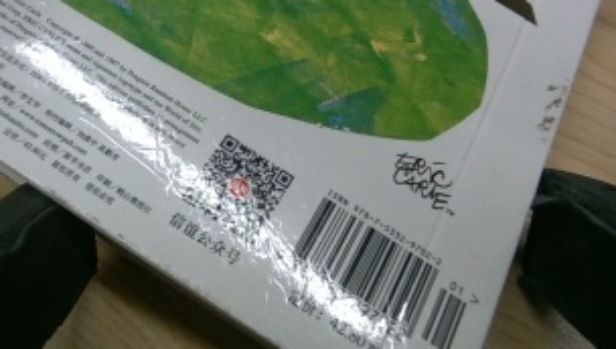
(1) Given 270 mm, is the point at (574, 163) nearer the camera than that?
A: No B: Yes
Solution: B
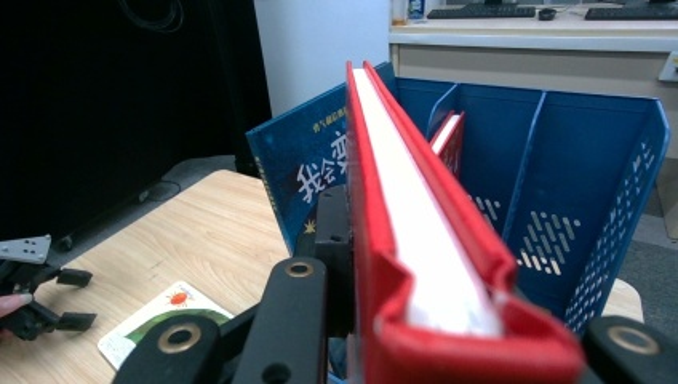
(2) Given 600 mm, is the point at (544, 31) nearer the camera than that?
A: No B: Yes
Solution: A
